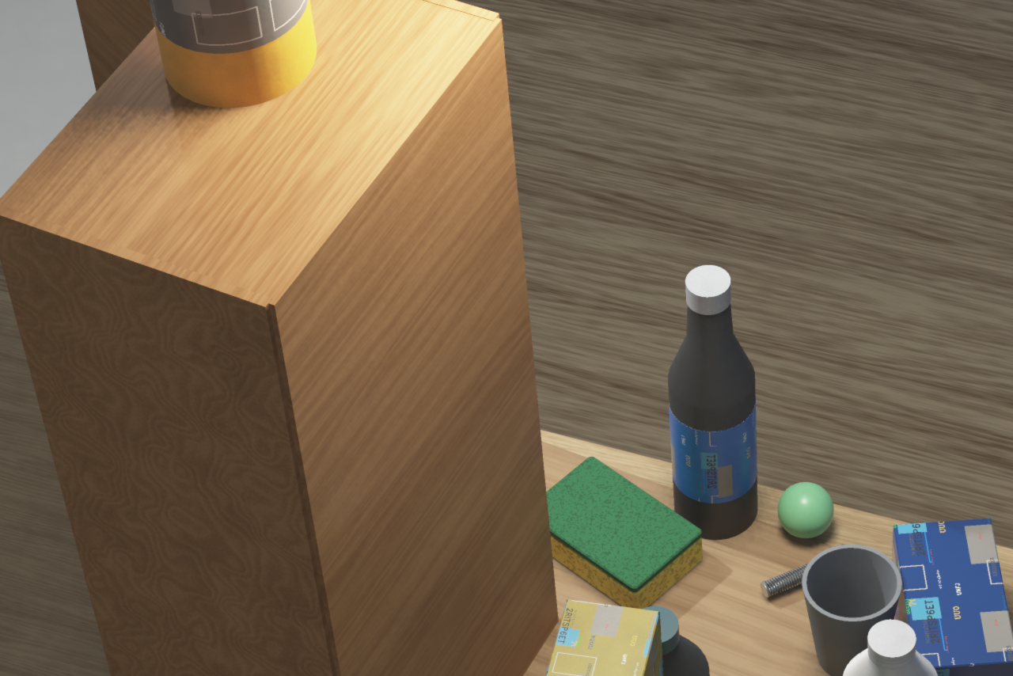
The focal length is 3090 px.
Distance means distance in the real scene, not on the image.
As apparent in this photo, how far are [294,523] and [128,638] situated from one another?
0.236 meters

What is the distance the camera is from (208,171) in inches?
66.67

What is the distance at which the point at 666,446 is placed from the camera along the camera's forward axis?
347.4 centimetres

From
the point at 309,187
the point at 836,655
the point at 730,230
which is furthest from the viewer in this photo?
the point at 730,230

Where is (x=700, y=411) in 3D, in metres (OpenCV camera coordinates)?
(0.132, 0.050, 2.103)

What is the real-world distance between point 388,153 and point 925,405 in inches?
74.11

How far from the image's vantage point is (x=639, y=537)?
216.5cm

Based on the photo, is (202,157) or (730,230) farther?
(730,230)

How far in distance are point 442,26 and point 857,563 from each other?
54.1 cm

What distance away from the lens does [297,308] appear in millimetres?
1643

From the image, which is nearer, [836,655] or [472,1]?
[836,655]

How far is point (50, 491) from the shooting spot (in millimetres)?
2280

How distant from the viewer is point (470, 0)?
13.249ft

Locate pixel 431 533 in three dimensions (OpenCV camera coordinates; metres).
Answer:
(-0.046, 0.120, 1.903)

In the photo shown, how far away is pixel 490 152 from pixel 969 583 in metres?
0.489

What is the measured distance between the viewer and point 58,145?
171.7 cm

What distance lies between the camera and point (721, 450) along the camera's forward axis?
2.131m
